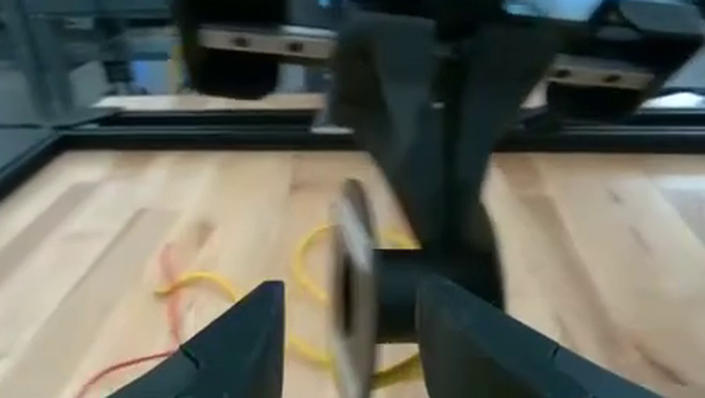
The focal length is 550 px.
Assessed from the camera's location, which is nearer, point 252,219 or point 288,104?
point 252,219

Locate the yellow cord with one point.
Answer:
[308, 287]

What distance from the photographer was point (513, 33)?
18.6 centimetres

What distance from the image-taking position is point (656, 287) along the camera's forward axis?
14.20 inches

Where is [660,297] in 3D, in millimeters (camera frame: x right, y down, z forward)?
(189, 61, 353)

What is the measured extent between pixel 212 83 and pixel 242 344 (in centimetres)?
16.0

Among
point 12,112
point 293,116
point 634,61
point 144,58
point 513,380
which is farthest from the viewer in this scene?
point 12,112

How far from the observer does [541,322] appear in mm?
333

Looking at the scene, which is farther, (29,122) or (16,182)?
(29,122)

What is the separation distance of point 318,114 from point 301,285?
26.4cm

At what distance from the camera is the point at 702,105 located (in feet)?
1.90

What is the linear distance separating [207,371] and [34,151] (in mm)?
578

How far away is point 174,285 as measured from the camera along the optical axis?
0.37 metres

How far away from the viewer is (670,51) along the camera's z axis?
207mm

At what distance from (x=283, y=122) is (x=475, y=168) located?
16.54 inches

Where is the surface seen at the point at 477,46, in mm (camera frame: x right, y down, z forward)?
(41, -50, 185)

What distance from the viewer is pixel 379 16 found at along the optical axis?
181mm

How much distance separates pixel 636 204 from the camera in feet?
1.48
